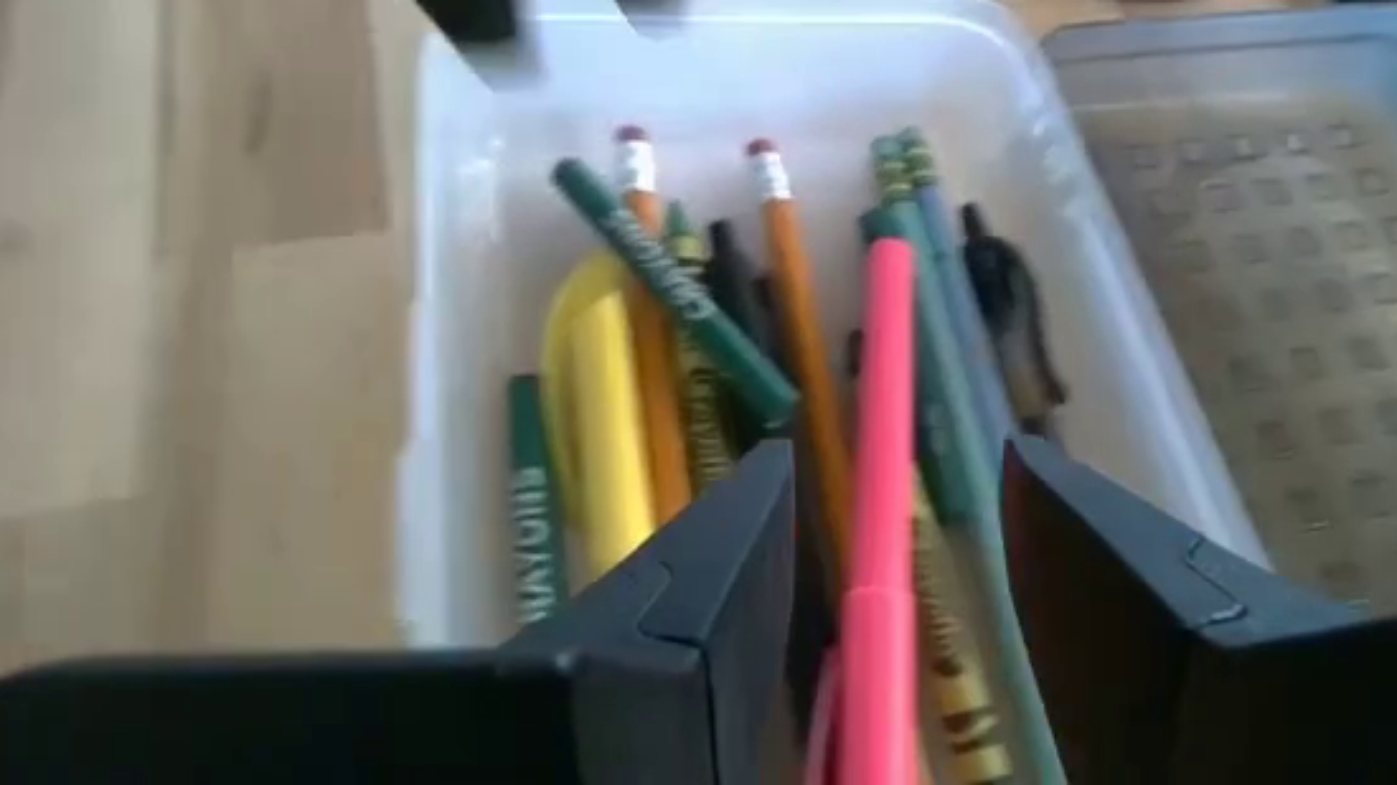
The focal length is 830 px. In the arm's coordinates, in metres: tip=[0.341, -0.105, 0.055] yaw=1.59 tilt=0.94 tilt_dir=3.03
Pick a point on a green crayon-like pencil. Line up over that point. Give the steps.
Green crayon-like pencil: at (758, 379)
Spot straight below the gripper: (818, 588)
Error right in the image ~ -0.014 m
Error up in the image ~ 0.036 m
Image right, in the arm's axes = (cos(yaw), sin(yaw)) = (cos(1.59), sin(1.59)) = (-0.019, 1.000)
Image up, in the arm's axes = (-sin(yaw), cos(yaw)) = (-1.000, -0.019)
Move = error right * image right + error up * image up = -0.014 * (-0.019, 1.000) + 0.036 * (-1.000, -0.019) = (-0.036, -0.015) m
Target = tip + move = (0.341, -0.105) + (-0.036, -0.015) = (0.305, -0.120) m
Length of the move = sqrt((-0.036)**2 + (-0.015)**2) = 0.039 m
Lined up to begin with (within 0.02 m)? 0.039 >= 0.02, so no
